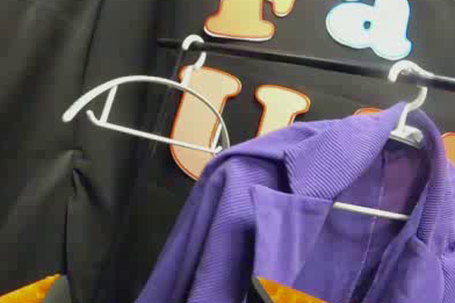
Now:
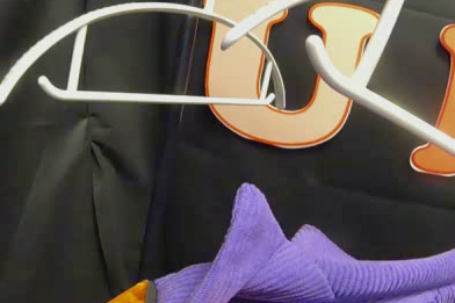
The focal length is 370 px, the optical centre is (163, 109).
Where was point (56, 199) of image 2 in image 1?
[36, 209]
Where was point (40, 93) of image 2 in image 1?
[41, 123]
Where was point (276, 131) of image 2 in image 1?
hidden
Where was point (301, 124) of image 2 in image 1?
hidden
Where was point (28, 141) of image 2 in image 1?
[25, 160]
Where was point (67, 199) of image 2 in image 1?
[45, 211]
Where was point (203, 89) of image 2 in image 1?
[167, 138]
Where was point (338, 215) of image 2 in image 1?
hidden
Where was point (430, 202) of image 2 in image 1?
hidden
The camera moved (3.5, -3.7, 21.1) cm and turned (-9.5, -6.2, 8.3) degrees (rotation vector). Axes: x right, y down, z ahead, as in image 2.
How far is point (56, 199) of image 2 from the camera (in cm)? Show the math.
Same point in image 1: (36, 209)
Lens distortion: too large to triangulate
Estimated depth ≈ 74.5 cm
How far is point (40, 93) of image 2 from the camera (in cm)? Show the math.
Same point in image 1: (41, 123)
Lens distortion: too large to triangulate
Estimated depth ≈ 68.9 cm
